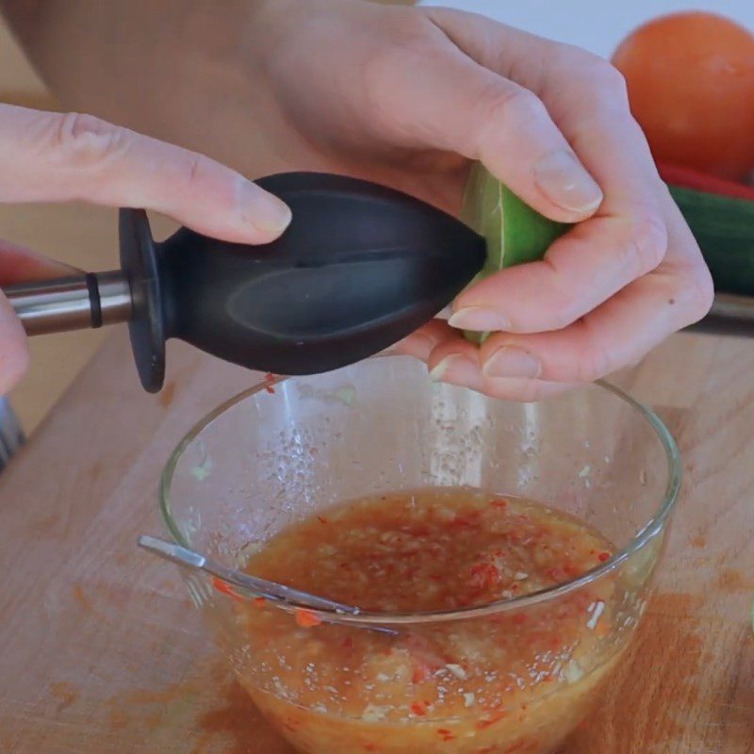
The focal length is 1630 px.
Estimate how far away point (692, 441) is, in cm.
57.7
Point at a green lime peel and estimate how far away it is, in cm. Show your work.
Pixel: (504, 227)
Endpoints: (480, 163), (487, 336)
Apparent size = sqrt((487 - 480)^2 + (336 - 163)^2) = 173 px
Actual size: about 4.8 cm
Distance = focal length * actual size / apparent size = 1630 * 4.8 / 173 = 45.2 cm
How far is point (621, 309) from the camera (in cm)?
46.3
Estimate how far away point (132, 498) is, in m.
0.566
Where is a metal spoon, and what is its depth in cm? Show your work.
Pixel: (240, 579)
Endpoints: (139, 541), (357, 614)
Apparent size = sqrt((357 - 139)^2 + (614 - 541)^2) = 230 px
Actual size: about 5.8 cm
Distance = focal length * actual size / apparent size = 1630 * 5.8 / 230 = 41.1 cm
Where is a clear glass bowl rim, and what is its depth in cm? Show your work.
Pixel: (465, 612)
Endpoints: (163, 514), (664, 525)
Apparent size = sqrt((664 - 163)^2 + (525 - 514)^2) = 501 px
Actual size: about 13.0 cm
Distance = focal length * actual size / apparent size = 1630 * 13.0 / 501 = 42.3 cm
